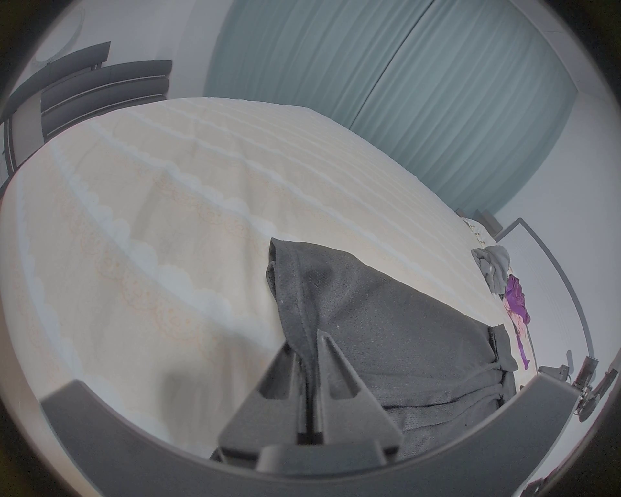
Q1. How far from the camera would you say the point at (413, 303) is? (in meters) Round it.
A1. roughly 0.15 meters

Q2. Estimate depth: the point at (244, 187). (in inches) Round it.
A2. roughly 6 inches

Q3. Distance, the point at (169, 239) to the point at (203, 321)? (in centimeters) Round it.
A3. roughly 6 centimeters

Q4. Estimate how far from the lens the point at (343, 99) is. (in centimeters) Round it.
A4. roughly 105 centimeters

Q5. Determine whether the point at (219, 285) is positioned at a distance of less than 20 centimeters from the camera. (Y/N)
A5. Y

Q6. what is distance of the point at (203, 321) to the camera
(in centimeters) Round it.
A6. roughly 8 centimeters

